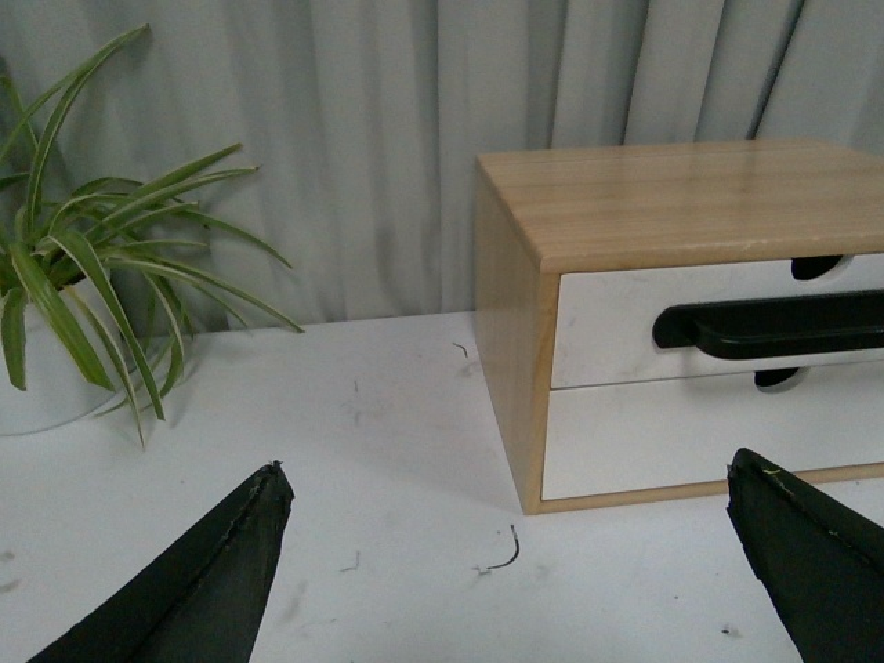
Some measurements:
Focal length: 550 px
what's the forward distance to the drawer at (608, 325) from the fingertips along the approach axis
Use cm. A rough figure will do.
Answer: 21
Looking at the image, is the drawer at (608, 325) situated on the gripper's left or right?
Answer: right
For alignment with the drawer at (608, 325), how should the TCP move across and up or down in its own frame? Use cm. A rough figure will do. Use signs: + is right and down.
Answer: 9, 9
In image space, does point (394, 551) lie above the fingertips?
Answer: no
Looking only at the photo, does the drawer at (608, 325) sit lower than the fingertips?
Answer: no
